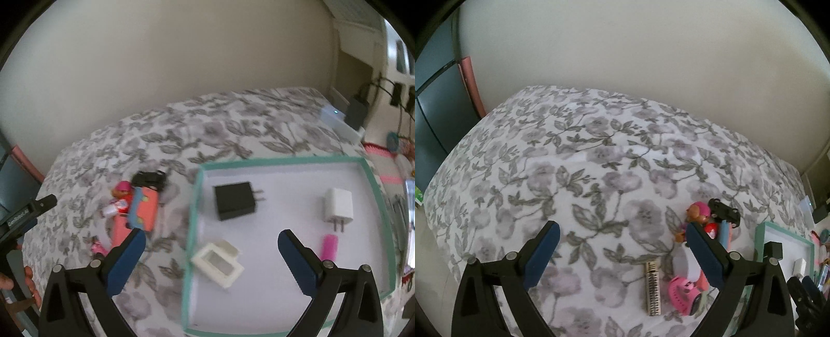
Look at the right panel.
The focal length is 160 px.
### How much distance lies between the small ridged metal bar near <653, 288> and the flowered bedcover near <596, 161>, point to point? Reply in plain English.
Around 24.2 cm.

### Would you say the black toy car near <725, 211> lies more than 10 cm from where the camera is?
yes

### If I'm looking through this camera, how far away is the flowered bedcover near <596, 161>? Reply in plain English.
Depth: 30.8 cm.

